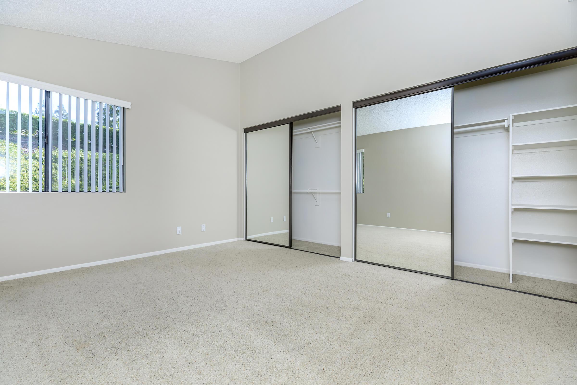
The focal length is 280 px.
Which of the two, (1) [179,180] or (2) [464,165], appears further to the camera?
(1) [179,180]

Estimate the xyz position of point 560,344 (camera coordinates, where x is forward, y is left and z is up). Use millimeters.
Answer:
(1768, -1715, -955)

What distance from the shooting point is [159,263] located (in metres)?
3.77

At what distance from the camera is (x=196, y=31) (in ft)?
12.9

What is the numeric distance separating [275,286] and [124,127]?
10.1 ft

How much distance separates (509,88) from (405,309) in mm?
2589

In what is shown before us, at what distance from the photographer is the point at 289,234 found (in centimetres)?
462

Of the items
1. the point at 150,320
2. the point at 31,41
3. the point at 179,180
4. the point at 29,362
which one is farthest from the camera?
the point at 179,180

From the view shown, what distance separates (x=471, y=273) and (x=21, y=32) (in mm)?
5798

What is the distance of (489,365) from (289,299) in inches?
57.2

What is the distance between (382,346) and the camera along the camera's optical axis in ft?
5.71

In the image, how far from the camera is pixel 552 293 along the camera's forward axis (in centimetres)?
257

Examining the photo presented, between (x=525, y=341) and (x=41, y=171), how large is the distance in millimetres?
4823

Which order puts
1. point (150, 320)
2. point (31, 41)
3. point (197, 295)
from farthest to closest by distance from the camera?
point (31, 41) > point (197, 295) > point (150, 320)

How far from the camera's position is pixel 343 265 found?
3.56m

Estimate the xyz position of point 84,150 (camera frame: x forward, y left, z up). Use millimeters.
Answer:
(3590, 2616, 534)

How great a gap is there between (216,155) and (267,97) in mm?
1357

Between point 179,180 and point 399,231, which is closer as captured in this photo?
point 399,231

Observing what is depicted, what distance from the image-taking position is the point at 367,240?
3.68 meters

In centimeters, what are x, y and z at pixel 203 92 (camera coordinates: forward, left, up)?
(483, 146, 172)

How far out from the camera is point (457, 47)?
2875 mm

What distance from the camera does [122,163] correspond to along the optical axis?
3.95m
